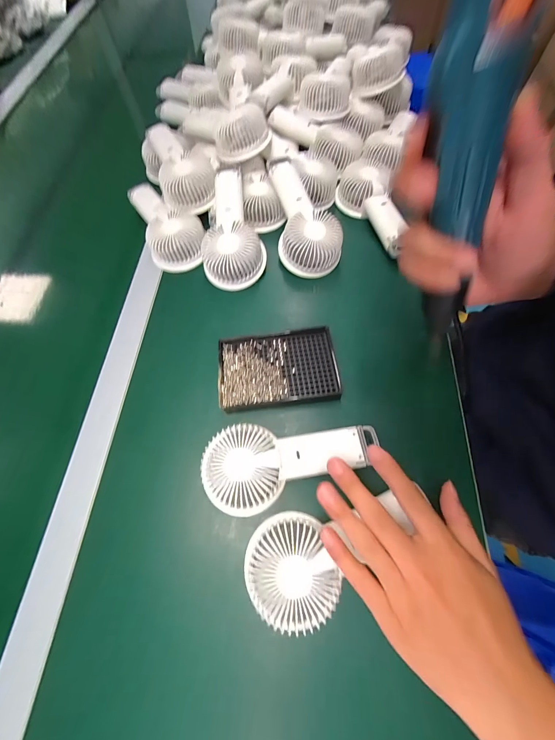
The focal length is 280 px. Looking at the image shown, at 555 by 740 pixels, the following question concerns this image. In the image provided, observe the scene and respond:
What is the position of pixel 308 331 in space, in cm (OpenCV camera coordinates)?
(3.9, -4.8, 36.0)

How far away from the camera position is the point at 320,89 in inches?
18.02

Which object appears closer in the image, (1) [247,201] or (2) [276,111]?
(1) [247,201]

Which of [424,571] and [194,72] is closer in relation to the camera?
[424,571]

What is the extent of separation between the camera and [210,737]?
1.921 feet

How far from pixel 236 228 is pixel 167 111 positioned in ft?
1.238

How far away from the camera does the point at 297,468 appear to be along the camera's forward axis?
28.2 centimetres

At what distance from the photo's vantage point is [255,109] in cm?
43.4

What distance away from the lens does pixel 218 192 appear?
402 millimetres

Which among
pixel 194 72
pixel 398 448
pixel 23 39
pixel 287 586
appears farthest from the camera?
pixel 23 39

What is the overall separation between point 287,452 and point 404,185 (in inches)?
9.34

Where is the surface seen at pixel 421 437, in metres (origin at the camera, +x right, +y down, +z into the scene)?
(0.176, 0.083, 0.348)

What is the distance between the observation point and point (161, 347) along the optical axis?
1.683 feet

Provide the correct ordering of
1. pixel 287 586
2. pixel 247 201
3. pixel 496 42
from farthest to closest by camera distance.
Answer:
pixel 247 201 > pixel 287 586 > pixel 496 42

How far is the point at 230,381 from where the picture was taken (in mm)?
334

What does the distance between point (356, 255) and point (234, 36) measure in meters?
0.508

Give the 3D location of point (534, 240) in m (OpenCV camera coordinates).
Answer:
(0.171, -0.086, 0.189)

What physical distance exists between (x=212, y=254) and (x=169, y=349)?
8.39 inches

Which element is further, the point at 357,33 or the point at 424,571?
the point at 357,33

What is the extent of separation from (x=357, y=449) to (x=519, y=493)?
24.7cm

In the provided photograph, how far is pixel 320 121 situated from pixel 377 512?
586 millimetres

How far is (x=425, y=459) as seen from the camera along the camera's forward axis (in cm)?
34.0

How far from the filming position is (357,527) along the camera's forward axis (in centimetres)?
21.0
